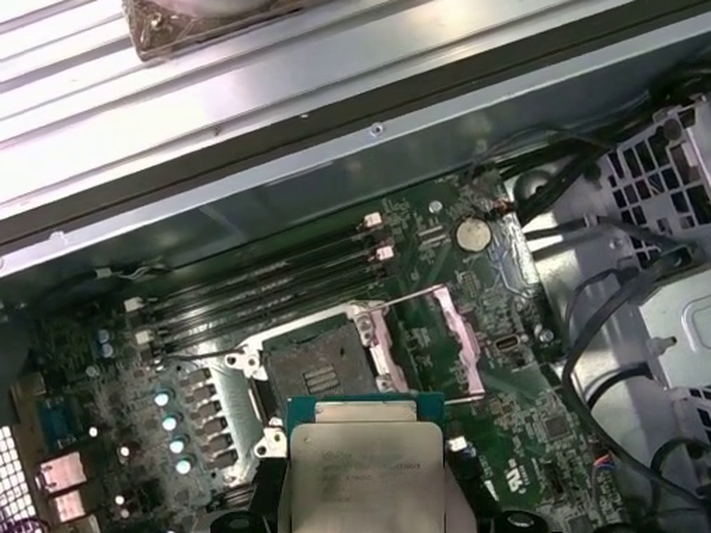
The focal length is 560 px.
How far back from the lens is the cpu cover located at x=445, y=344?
33.2 cm
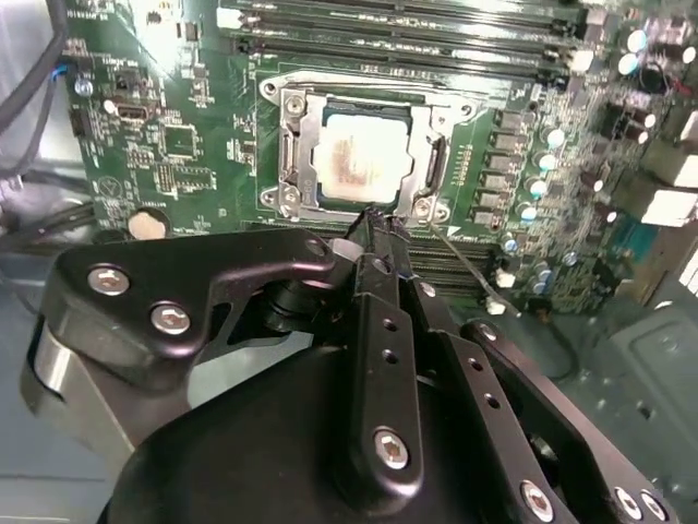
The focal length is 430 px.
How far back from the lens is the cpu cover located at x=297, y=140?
20.9 cm
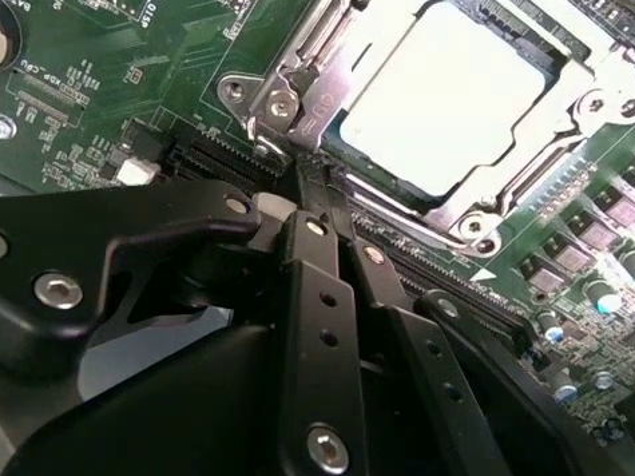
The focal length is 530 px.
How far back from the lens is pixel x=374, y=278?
11.7 cm
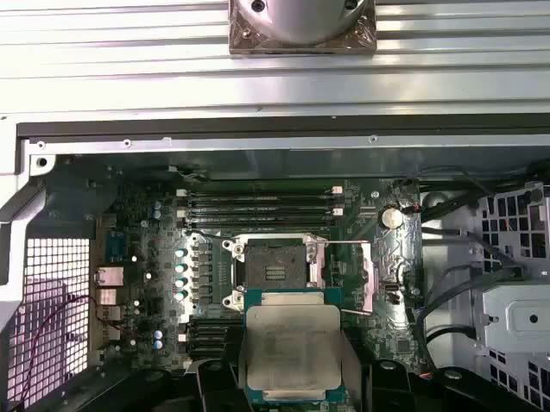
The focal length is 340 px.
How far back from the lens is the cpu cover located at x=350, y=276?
33.0 cm
